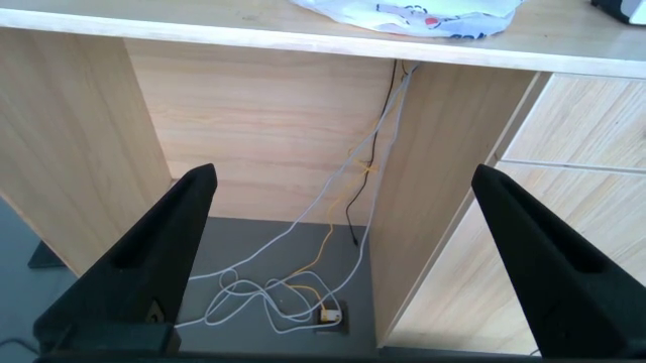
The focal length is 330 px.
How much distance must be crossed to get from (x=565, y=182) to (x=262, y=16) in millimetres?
479

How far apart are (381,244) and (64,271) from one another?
1129mm

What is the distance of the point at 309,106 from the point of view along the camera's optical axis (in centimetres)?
91.0

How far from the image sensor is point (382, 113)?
91.2cm

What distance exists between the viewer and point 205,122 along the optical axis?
3.216 feet

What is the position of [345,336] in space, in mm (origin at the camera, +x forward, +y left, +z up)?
(1108, -85, -505)

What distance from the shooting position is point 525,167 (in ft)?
1.50

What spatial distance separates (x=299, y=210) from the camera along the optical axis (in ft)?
4.24

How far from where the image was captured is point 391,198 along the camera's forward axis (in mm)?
1003

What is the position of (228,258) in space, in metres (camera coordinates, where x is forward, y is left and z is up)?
(1.260, 0.358, -0.271)

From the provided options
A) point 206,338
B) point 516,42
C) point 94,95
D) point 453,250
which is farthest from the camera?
point 206,338

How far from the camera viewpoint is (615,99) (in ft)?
1.23

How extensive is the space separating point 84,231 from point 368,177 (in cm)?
82.7

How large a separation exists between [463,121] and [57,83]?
0.77 meters

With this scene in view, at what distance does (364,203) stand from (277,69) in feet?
2.00

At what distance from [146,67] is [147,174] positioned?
33.3cm

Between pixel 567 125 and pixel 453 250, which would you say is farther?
pixel 453 250

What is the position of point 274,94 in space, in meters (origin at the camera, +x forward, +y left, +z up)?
(0.886, 0.128, 0.258)

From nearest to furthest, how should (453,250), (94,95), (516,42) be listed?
1. (516,42)
2. (453,250)
3. (94,95)

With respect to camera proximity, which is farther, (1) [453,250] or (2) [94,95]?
(2) [94,95]

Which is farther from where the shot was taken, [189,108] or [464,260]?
[189,108]

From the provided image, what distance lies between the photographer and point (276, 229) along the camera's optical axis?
4.401 ft

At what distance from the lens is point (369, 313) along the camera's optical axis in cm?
115.9
